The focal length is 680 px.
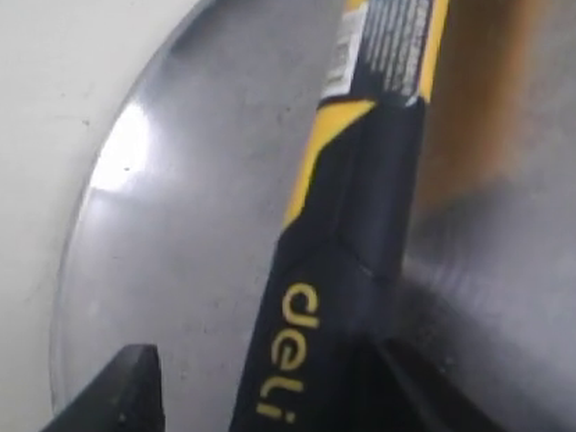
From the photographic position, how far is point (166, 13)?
10.23 inches

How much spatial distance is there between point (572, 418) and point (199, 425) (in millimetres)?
89

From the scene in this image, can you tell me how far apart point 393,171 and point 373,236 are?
0.54 inches

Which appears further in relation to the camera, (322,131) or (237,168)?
(237,168)

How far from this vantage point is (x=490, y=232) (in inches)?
6.03

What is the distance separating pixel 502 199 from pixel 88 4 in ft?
0.700

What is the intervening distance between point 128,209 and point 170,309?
37 millimetres

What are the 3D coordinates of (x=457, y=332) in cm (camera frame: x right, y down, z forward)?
(3.6, 2.5, 15.0)

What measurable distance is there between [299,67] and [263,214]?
0.044m

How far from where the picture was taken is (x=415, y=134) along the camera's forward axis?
13.5 cm

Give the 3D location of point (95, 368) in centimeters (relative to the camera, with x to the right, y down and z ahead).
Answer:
(-5.6, 4.4, 19.9)

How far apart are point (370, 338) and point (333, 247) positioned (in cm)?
1.7

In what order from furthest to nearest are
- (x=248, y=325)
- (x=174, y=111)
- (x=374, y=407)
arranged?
(x=174, y=111) > (x=248, y=325) > (x=374, y=407)

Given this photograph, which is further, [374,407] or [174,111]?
[174,111]

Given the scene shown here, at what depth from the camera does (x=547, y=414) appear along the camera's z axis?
5.38 inches

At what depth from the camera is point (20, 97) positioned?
0.301 m

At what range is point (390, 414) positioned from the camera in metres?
0.104

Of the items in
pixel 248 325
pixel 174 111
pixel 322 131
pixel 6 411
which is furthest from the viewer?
pixel 6 411

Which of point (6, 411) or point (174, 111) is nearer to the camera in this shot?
point (174, 111)

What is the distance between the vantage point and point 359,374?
11.9 centimetres

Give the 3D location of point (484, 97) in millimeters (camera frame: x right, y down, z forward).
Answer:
(46, -28, 163)

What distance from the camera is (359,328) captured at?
0.396 feet

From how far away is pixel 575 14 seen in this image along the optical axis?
155mm
